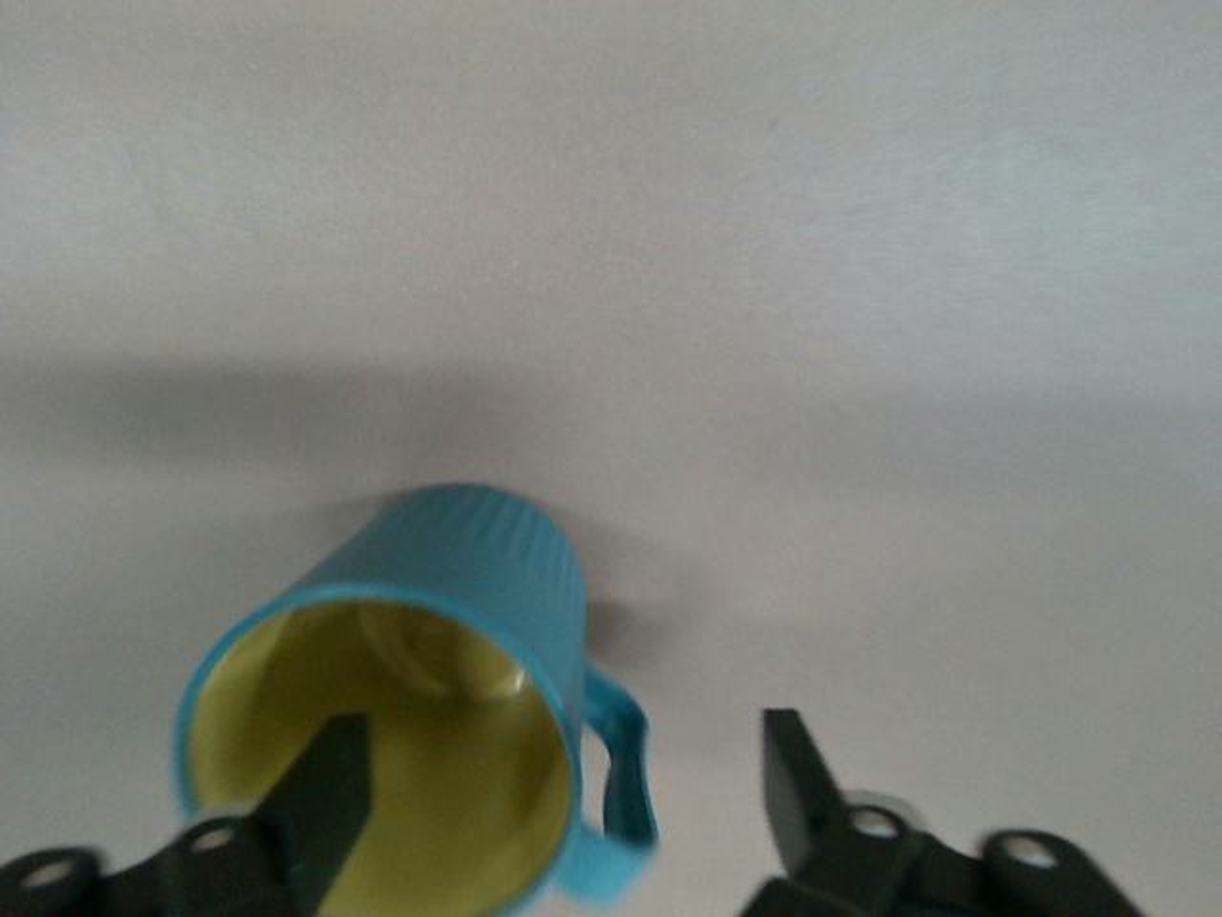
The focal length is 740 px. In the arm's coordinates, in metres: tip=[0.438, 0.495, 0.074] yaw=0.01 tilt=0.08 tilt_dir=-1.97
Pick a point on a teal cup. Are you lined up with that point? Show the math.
Teal cup: pixel (421, 707)
Where the gripper would land: (567, 730)
Offset right in the picture ≈ -0.049 m
Offset up in the picture ≈ -0.024 m (measured in the arm's xy plane; from this camera angle, the point appears above the landing spot)
Picture right, in the arm's axes = (cos(yaw), sin(yaw)) = (cos(0.01), sin(0.01)) = (1.000, 0.010)
Picture up, in the arm's axes = (-sin(yaw), cos(yaw)) = (-0.010, 1.000)
Move = offset right * picture right + offset up * picture up = -0.049 * (1.000, 0.010) + (-0.024) * (-0.010, 1.000) = (-0.049, -0.024) m
Target = tip + move = (0.438, 0.495) + (-0.049, -0.024) = (0.389, 0.471) m
Length of the move = sqrt((-0.049)^2 + (-0.024)^2) = 0.055 m
Lined up (within 0.02 m)? 0.055 >= 0.02, so no
